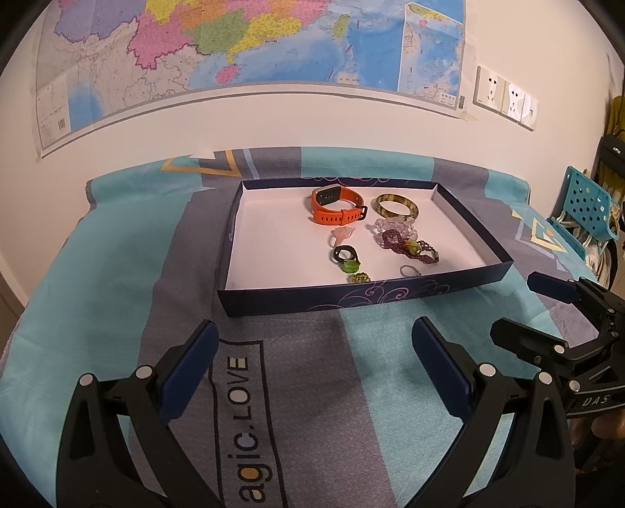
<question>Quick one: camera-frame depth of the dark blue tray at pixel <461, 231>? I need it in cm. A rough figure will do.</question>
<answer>Approx. 29 centimeters.</answer>
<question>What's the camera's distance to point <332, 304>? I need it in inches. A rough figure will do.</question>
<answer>Approx. 7 inches.</answer>
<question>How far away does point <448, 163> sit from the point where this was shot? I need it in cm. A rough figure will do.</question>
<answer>Approx. 41 centimeters.</answer>
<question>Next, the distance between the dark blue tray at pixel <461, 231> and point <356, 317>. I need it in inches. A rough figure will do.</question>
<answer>Approx. 9 inches.</answer>
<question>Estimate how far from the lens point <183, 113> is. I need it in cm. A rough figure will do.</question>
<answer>Approx. 30 centimeters.</answer>
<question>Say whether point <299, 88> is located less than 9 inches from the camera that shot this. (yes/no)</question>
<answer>No.</answer>
